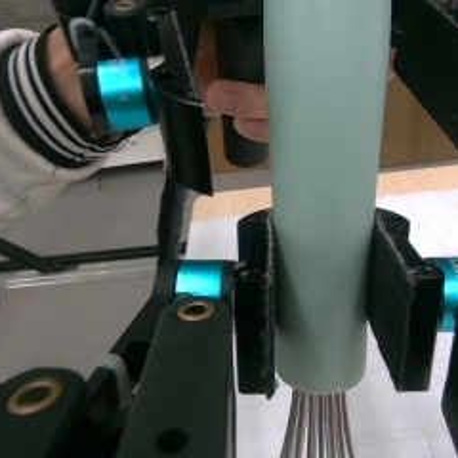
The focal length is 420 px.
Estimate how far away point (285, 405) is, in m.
0.32
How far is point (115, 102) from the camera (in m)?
0.11
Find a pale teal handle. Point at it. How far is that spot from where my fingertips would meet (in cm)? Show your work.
Where the fingertips would meet: pixel (309, 252), depth ≈ 11.2 cm
Pale teal handle: pixel (325, 33), depth ≈ 7.3 cm
Ahead = object depth - fingertip depth = 7.3 - 11.2 = -3.9 cm
Right of the fingertips ≈ 0.0 cm
Down from the fingertips ≈ -4.1 cm
Straight-line distance = sqrt(ahead^2 + right^2 + down^2) = sqrt((-3.9)^2 + 0.0^2 + (-4.1)^2) = 5.7 cm
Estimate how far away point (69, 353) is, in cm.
124.1
